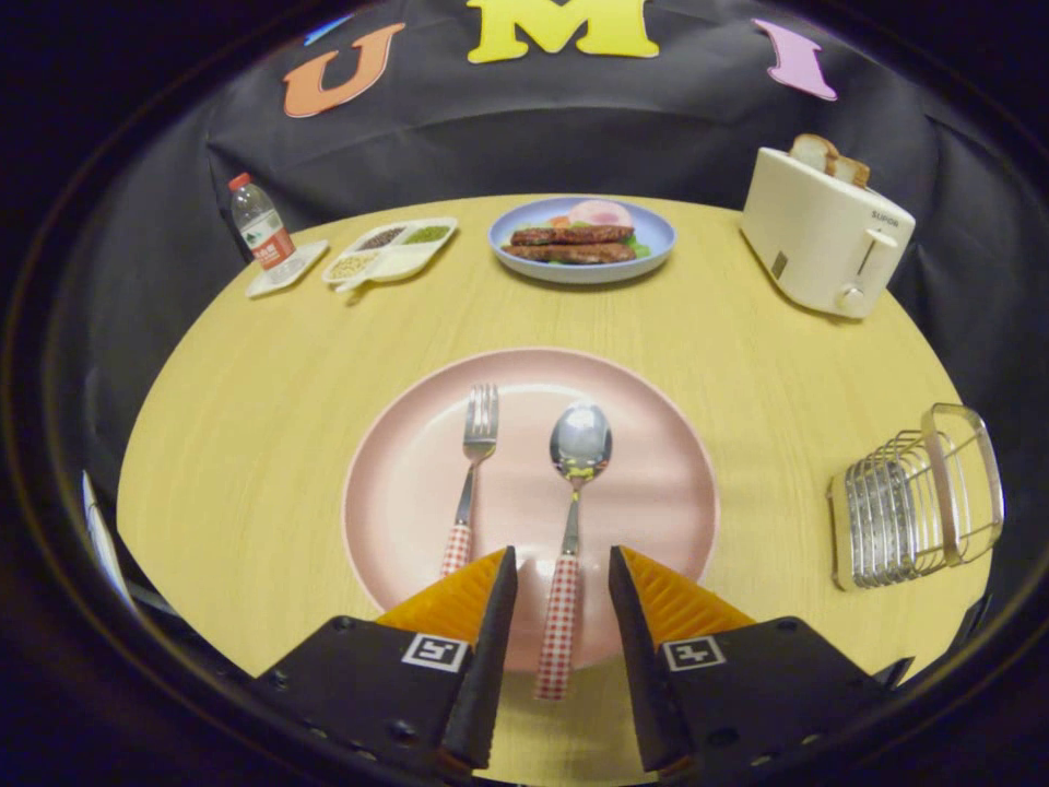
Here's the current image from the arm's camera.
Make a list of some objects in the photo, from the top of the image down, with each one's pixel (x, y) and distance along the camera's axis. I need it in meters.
1. blue plate: [653, 231], 0.366 m
2. grilled meat: [591, 234], 0.309 m
3. white toaster: [831, 244], 0.227 m
4. grilled meat: [604, 253], 0.291 m
5. small white tray: [398, 260], 0.336 m
6. metal fork: [481, 429], 0.208 m
7. metal spoon: [580, 442], 0.205 m
8. pink plate: [657, 496], 0.184 m

